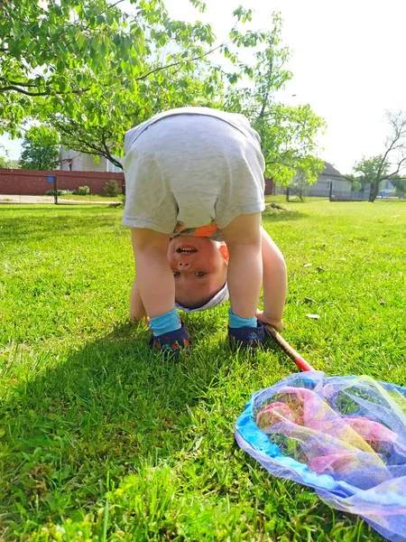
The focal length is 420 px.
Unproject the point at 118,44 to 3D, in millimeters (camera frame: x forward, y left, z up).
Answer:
(4887, 979, 2622)

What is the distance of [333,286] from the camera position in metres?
2.98

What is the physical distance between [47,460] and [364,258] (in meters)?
3.70

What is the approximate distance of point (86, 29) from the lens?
519 cm

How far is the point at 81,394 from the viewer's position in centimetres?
144

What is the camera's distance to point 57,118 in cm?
1366

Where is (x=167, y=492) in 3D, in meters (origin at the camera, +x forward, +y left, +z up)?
(0.97, 0.08, -0.51)

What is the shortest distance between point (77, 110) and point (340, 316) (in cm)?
612

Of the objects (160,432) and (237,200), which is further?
(237,200)

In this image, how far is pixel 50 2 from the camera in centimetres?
551

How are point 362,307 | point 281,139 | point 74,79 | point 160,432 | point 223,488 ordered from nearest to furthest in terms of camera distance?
point 223,488
point 160,432
point 362,307
point 74,79
point 281,139

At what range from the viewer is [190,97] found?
29.0ft

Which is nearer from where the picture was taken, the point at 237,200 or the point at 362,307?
the point at 237,200

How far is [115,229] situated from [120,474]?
21.0 feet

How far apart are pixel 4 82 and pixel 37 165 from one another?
3284 centimetres

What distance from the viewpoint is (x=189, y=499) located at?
0.98 meters

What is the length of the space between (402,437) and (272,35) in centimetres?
1510

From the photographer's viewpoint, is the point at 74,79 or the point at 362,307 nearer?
the point at 362,307

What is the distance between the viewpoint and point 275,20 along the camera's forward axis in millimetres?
13508

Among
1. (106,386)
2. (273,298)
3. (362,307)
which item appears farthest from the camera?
(362,307)

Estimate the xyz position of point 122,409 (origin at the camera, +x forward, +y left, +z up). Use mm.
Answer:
(1349, 259, -443)

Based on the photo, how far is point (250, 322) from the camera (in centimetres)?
177

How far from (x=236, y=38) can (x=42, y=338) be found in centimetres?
707
